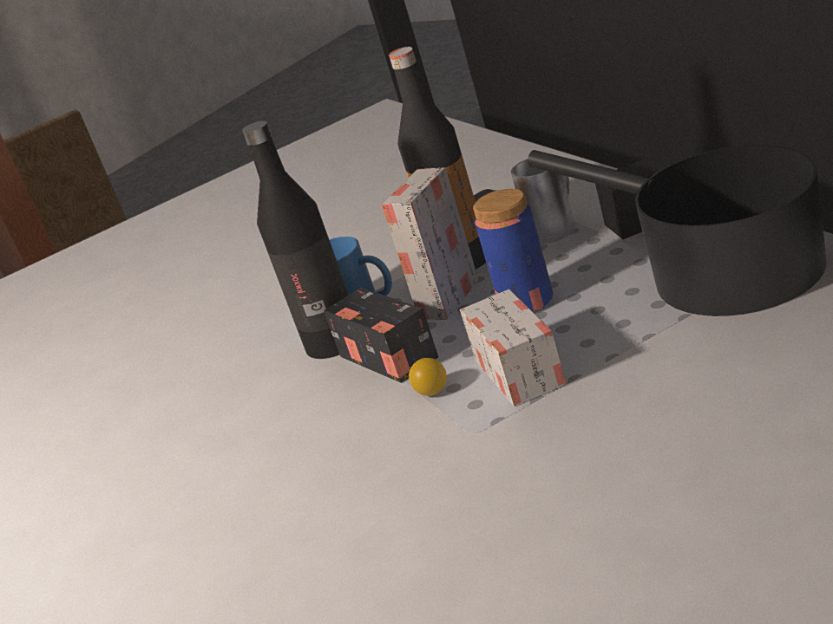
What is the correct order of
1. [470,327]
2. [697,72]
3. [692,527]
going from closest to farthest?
[692,527]
[470,327]
[697,72]

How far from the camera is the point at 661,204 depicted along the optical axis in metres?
1.463

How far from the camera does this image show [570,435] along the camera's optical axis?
4.076 feet

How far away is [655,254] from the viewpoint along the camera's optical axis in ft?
4.527

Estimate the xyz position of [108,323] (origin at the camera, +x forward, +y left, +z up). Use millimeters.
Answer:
(1814, 457, -17)

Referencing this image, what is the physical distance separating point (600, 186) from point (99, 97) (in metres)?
3.960

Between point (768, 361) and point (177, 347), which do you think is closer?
point (768, 361)

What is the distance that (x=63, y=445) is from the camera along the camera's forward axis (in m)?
1.526

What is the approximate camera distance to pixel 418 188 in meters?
1.484

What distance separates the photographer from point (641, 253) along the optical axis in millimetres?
1535

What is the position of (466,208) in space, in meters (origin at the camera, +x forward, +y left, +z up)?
(1.593, -0.065, 0.135)

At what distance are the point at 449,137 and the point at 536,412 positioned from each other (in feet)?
1.397

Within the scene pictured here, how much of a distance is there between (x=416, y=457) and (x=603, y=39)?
3.252 feet

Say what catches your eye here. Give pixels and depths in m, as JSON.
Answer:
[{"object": "box", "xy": [513, 347], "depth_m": 1.286}, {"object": "jar", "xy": [513, 247], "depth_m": 1.433}]

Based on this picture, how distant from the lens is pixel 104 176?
345.1 cm

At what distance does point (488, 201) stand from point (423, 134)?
153mm

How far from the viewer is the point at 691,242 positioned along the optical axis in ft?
4.330

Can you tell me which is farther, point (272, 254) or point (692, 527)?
point (272, 254)
